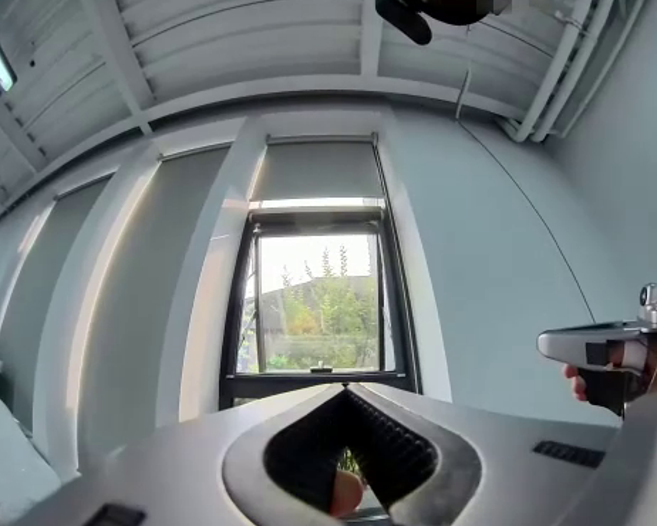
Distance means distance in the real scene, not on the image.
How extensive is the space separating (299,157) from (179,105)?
995 millimetres

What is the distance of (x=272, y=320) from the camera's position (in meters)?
1.145

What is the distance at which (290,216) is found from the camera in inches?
43.82

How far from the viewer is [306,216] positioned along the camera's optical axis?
1110 mm

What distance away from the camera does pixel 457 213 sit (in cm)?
78.8

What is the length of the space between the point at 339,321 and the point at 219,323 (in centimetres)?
60.5

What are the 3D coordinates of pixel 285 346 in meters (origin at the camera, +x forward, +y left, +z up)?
(1.125, 0.243, -0.452)

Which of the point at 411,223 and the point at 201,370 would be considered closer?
the point at 201,370

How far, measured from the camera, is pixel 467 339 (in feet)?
1.772

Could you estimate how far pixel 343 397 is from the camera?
0.096 metres

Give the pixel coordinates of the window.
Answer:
[319, 303]

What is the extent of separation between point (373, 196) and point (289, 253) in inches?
21.65

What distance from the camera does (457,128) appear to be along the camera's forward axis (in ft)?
3.938

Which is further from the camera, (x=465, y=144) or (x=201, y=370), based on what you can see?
(x=465, y=144)

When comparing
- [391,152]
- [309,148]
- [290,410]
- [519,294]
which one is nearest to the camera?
[290,410]

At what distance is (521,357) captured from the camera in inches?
19.52

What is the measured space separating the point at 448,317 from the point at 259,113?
5.160 feet

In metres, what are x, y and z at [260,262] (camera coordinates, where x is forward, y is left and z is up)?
(1.176, 0.373, 0.006)
